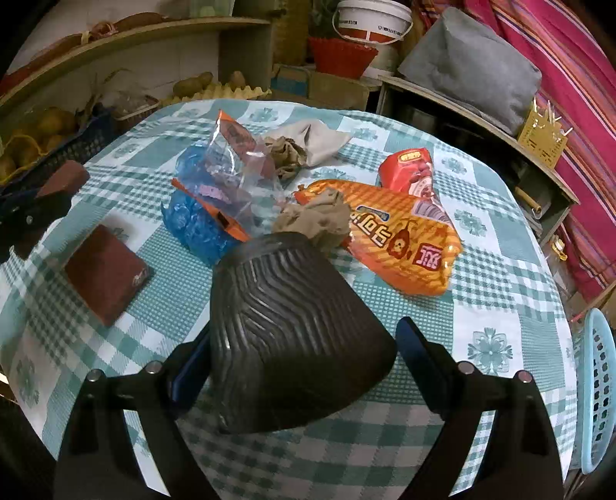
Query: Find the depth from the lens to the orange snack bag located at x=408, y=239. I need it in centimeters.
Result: Somewhere near 15.0 cm.
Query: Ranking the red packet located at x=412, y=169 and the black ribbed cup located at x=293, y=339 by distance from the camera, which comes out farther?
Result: Farther: the red packet
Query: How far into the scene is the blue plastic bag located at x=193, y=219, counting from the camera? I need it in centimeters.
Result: Somewhere near 13.0 cm.
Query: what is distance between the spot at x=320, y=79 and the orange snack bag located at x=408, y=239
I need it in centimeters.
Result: Around 64.4 cm, point to point.
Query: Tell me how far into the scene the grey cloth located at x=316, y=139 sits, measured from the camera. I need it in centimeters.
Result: The depth is 24.5 cm.
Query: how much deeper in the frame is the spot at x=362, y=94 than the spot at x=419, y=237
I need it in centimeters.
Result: The spot at x=362, y=94 is farther by 37.6 cm.
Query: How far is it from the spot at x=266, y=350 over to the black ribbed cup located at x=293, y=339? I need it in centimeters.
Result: About 1.0 cm.
